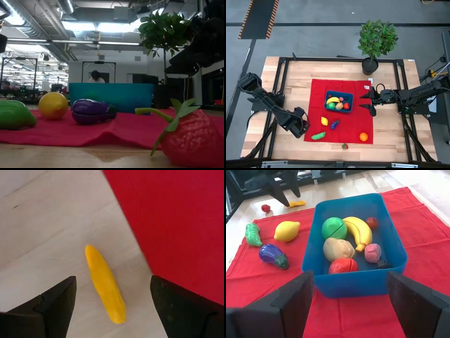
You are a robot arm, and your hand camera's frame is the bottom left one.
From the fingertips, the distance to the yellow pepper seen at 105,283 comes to 0.4 cm.
